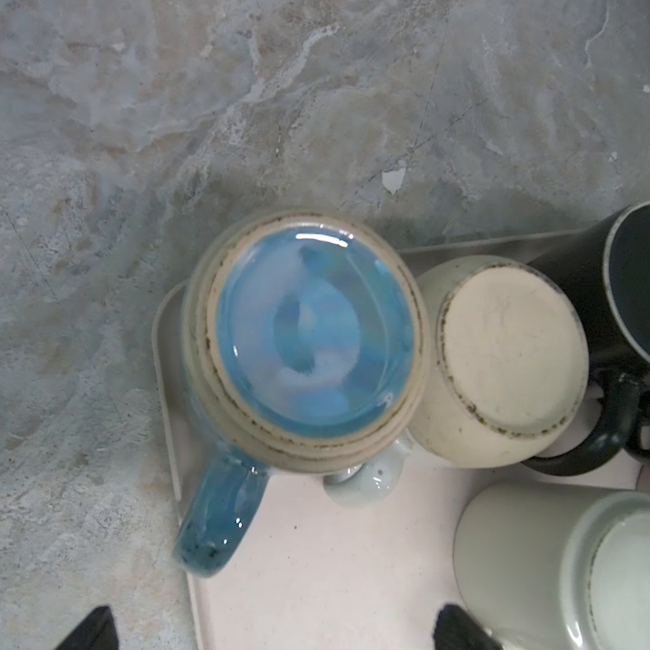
[request] Is 'go left' good advice for getting the gripper to the white mug at x=584, y=567, judging by the camera view?
[reply] No
[request] Which half of a mirrored copy of this photo contains the white mug at x=584, y=567, left or right?
[reply] Left
